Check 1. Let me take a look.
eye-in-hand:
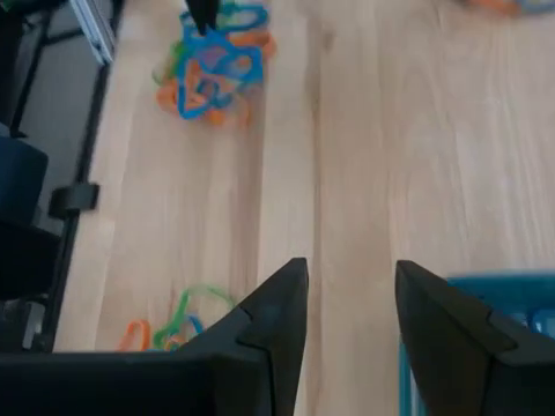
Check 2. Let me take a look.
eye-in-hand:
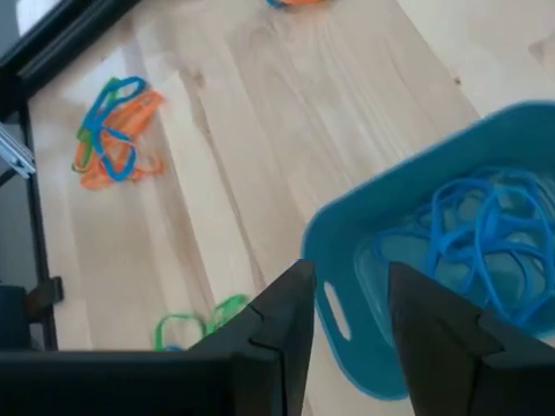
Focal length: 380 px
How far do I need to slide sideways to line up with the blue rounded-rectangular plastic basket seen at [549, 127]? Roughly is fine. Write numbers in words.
one hundred two millimetres right
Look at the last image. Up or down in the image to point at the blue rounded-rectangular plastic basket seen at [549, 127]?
up
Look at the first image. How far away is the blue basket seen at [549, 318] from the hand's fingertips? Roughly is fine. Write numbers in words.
one hundred forty-three millimetres
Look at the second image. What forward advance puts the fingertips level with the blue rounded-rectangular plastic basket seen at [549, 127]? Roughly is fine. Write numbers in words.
eighty-nine millimetres
